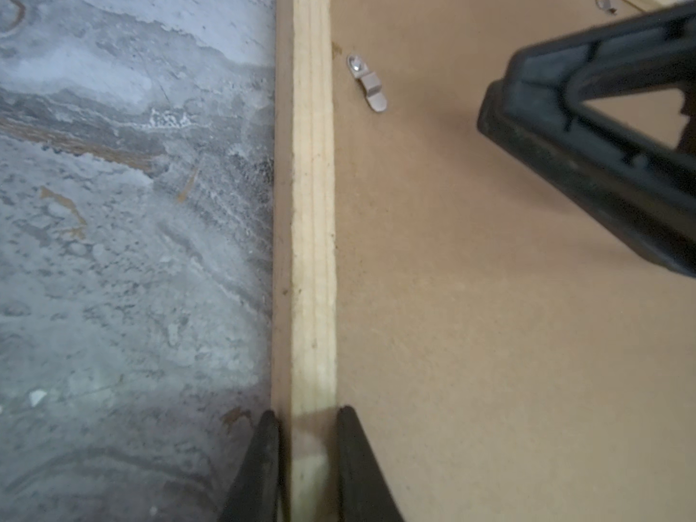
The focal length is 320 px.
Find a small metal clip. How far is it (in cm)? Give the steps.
Pixel: (366, 77)
Edges: (353, 54), (384, 109)
Size in the image = √((384 − 353)² + (109 − 54)²) = 63 px
Actual size ≈ 2.4 cm
Depth = focal length × actual size ÷ size in the image = 320 × 2.4 ÷ 63 = 12.2 cm
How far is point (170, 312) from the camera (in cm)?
9.8
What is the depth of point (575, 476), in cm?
12.7
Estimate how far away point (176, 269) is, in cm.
10.0
